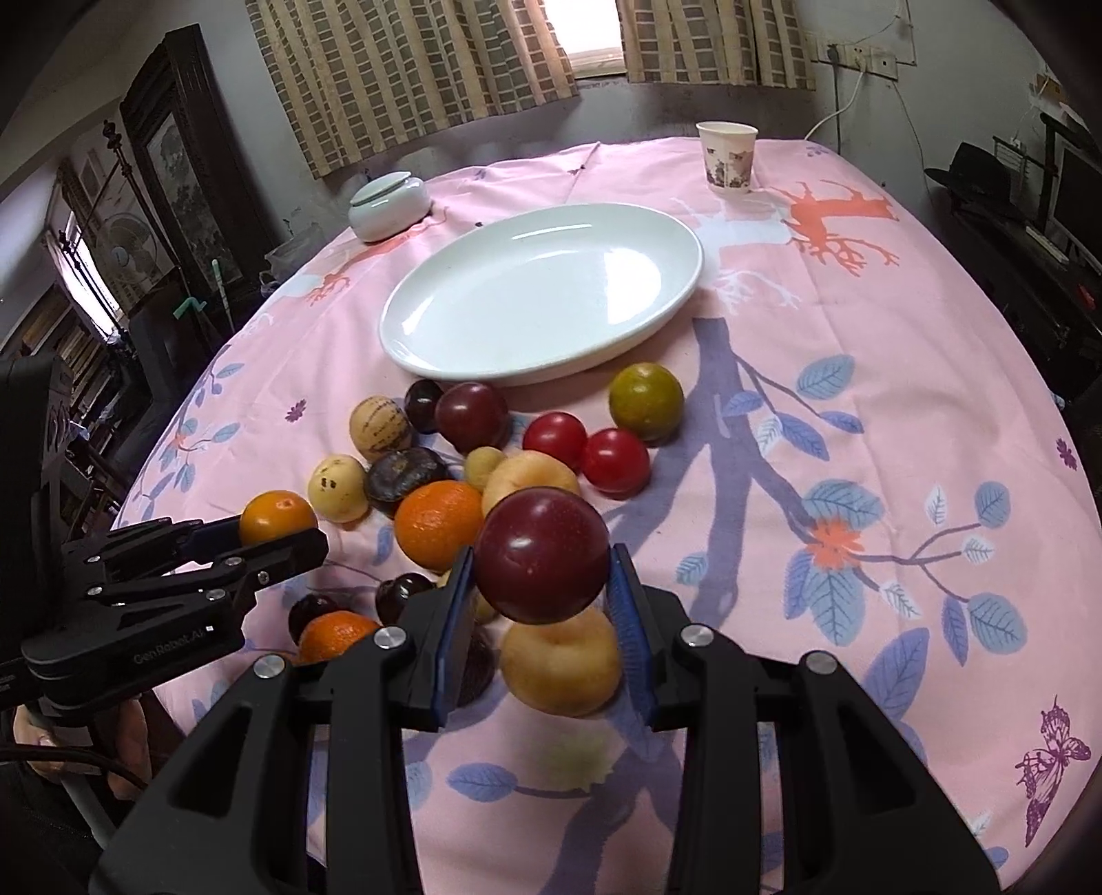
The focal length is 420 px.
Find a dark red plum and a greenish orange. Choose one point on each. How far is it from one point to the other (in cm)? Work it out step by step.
Dark red plum: pixel (542, 554), depth ≈ 10.5 cm
Greenish orange: pixel (647, 402), depth ≈ 19.6 cm
Difference in the image plane ≈ 6.9 cm
Depth difference = 19.6 - 10.5 = 9.1 cm
Straight-line distance = √(difference in the image plane² + depth difference²) = √(6.9² + 9.1²) = 11.4 cm
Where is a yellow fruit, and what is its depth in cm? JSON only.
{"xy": [561, 664], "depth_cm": 13.1}
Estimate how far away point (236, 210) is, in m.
1.140
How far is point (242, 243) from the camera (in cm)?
123.5
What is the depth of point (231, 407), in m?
0.374
